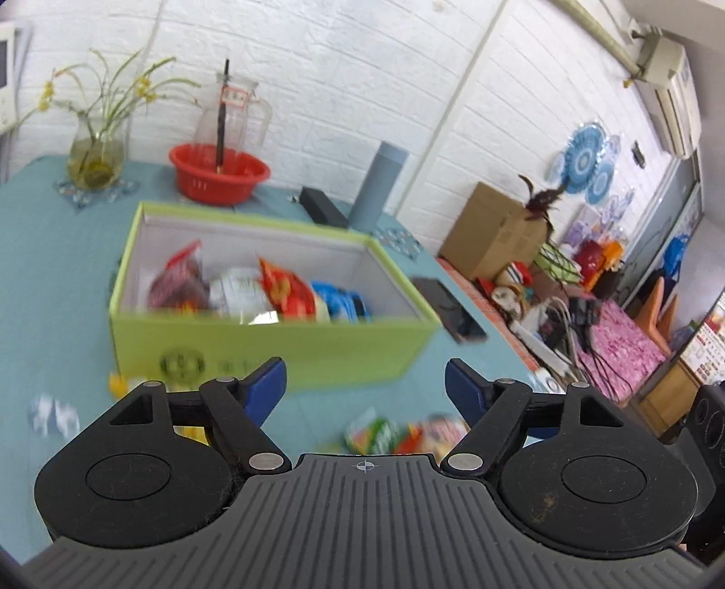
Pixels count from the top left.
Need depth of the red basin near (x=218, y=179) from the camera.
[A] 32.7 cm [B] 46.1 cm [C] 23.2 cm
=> [B] 46.1 cm
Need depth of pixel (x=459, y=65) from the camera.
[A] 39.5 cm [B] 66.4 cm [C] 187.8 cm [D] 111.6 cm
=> [B] 66.4 cm
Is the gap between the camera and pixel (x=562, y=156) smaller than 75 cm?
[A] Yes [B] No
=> [B] No
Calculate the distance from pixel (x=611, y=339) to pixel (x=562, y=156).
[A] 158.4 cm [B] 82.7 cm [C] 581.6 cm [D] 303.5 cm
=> [B] 82.7 cm
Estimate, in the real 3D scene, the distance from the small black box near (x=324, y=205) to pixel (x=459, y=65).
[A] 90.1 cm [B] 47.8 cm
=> [B] 47.8 cm
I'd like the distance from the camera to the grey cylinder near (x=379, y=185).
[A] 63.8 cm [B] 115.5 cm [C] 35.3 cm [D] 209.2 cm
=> [A] 63.8 cm
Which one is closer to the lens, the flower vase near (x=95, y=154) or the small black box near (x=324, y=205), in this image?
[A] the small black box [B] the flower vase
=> [B] the flower vase
